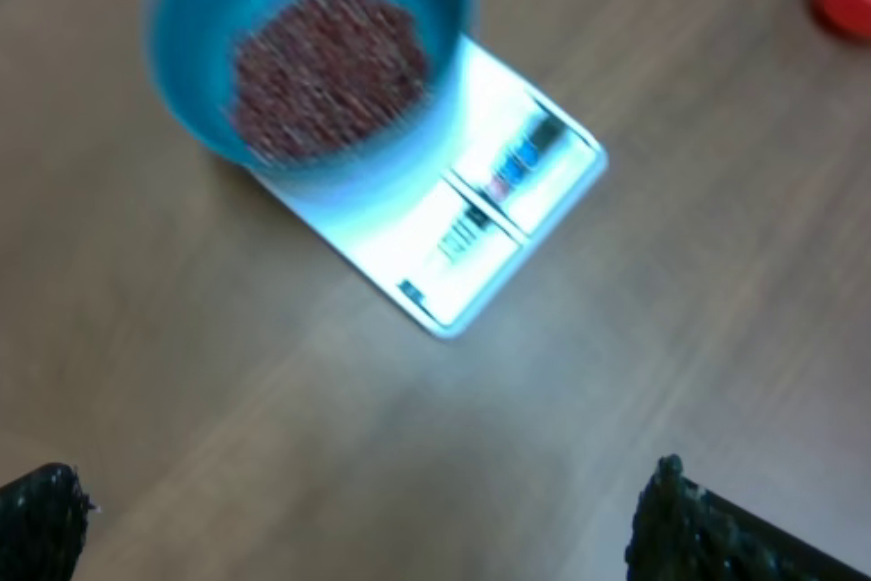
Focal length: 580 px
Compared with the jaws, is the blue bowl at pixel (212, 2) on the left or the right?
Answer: left
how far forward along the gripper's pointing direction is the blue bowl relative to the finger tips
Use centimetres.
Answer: 30.2
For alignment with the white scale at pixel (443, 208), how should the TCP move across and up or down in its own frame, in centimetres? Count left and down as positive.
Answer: -4.5, 3.6
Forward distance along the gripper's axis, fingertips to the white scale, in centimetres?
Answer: 26.4
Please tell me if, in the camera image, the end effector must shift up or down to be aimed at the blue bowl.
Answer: up
